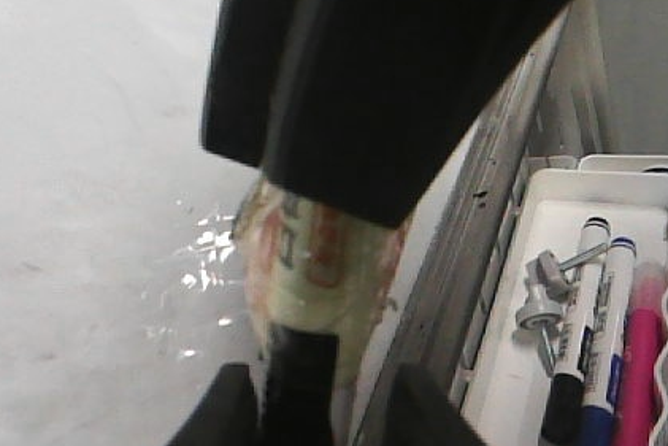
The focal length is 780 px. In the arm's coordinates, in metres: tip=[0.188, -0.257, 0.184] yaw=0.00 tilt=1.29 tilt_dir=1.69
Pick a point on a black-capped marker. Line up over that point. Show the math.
Black-capped marker: at (578, 348)
Where the gripper would land: (317, 421)
Gap right in the image: about 0.051 m
Gap up in the image: about 0.194 m
Image right, in the arm's axes = (cos(yaw), sin(yaw)) = (cos(0.00), sin(0.00)) = (1.000, 0.000)
Image up, in the arm's axes = (-sin(yaw), cos(yaw)) = (0.000, 1.000)
Move = gap right * image right + gap up * image up = 0.051 * (1.000, 0.000) + 0.194 * (0.000, 1.000) = (0.051, 0.194) m
Target = tip + move = (0.188, -0.257) + (0.051, 0.194) = (0.239, -0.063) m
Distance to move = sqrt(0.051^2 + 0.194^2) = 0.201 m
Lined up before the move (within 0.02 m)? 0.201 >= 0.02, so no
